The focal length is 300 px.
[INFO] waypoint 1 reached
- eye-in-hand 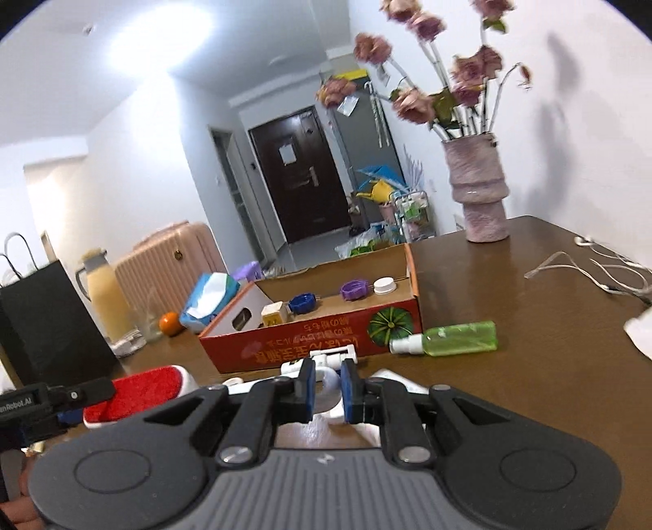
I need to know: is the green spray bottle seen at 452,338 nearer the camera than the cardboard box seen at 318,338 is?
yes
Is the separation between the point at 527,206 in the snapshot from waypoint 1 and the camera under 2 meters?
yes
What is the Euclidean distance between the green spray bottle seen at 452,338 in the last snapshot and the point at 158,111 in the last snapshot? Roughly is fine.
3.4 meters
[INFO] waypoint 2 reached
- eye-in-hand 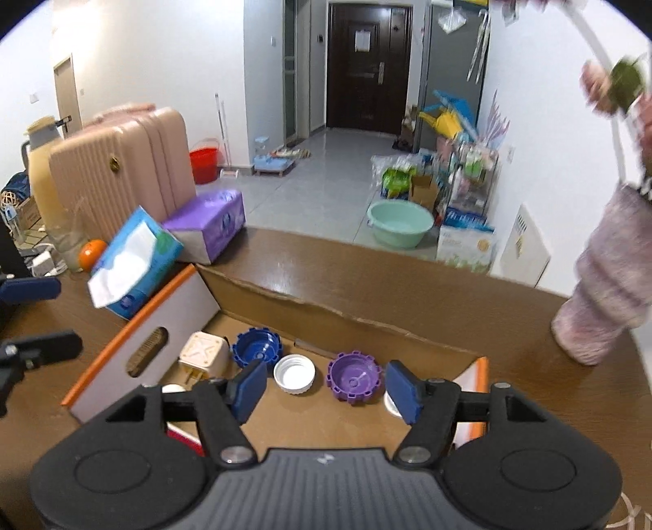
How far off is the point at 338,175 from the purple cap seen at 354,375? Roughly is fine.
2.7 meters
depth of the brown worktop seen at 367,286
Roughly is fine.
0.4 meters
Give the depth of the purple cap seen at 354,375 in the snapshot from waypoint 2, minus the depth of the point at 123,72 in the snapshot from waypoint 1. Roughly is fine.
-1.5 meters
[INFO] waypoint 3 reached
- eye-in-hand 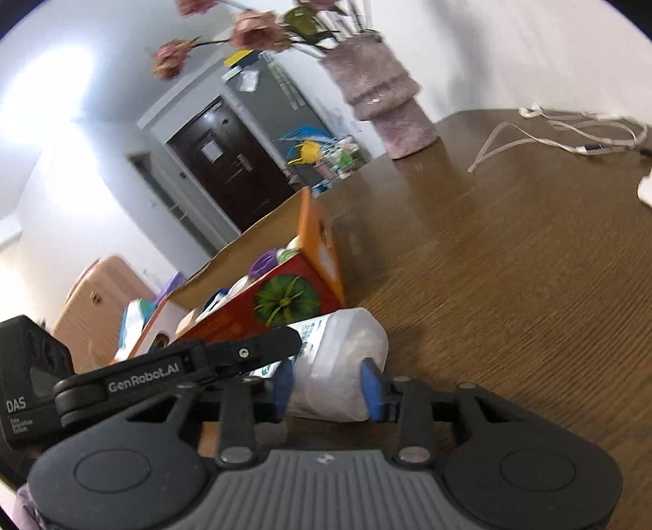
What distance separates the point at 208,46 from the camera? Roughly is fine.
2.8 meters
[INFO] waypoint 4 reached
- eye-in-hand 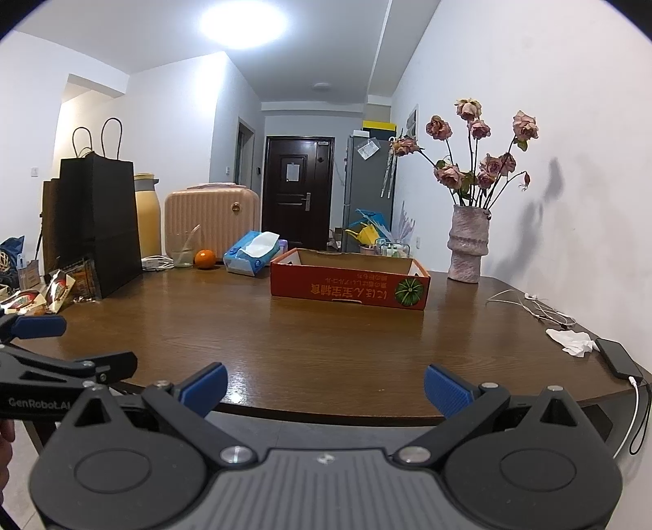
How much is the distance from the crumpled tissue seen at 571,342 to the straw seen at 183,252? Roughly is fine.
1.0 meters
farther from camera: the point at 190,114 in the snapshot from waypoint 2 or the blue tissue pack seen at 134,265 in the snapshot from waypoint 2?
the point at 190,114 in the snapshot from waypoint 2
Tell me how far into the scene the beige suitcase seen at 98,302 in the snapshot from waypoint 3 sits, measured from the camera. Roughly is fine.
0.5 meters
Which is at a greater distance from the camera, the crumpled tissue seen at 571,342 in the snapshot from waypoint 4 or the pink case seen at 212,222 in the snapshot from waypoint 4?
the pink case
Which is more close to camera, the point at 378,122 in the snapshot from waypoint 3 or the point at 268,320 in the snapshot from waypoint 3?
the point at 268,320 in the snapshot from waypoint 3
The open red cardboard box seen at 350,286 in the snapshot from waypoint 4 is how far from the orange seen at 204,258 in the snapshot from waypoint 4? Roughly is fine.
0.5 meters
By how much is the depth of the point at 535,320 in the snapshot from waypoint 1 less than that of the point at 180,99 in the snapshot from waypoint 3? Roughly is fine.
3.2 meters
